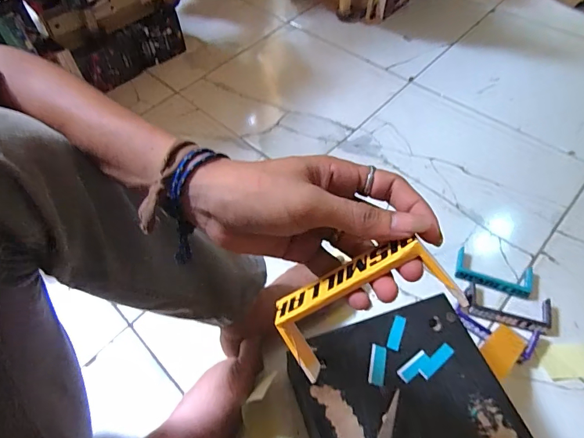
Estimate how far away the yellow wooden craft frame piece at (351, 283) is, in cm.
24.1
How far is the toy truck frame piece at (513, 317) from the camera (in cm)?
58.4
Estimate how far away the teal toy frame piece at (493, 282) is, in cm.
62.0
